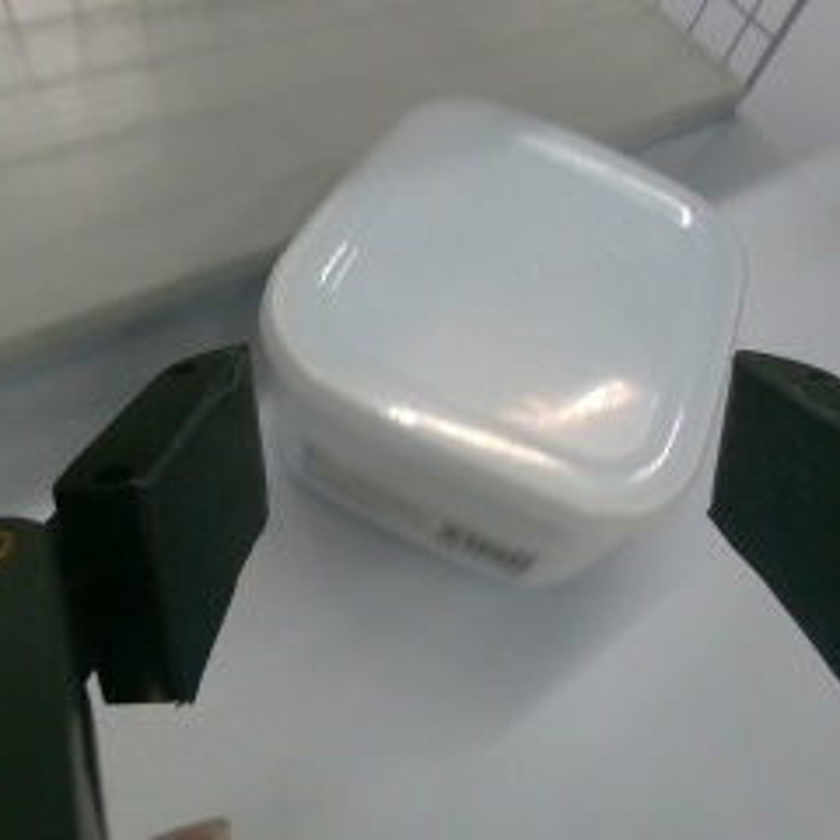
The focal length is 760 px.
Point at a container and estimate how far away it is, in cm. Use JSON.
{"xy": [498, 306], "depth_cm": 18.9}
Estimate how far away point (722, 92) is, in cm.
35.5
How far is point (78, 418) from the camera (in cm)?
21.7
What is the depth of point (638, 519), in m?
0.166
